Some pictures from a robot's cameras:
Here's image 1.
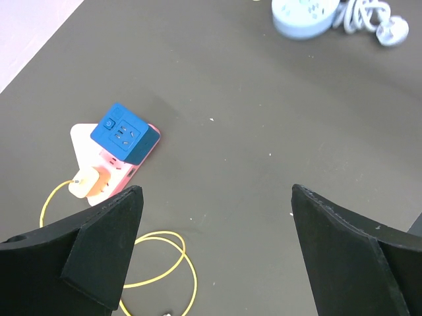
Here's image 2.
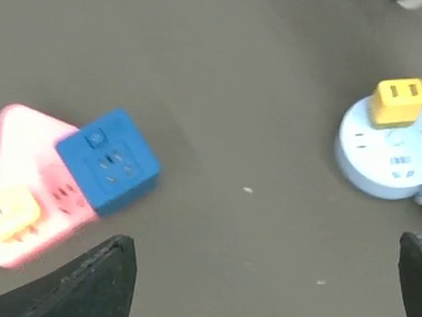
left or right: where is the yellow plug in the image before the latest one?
left

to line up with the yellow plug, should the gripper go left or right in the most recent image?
left

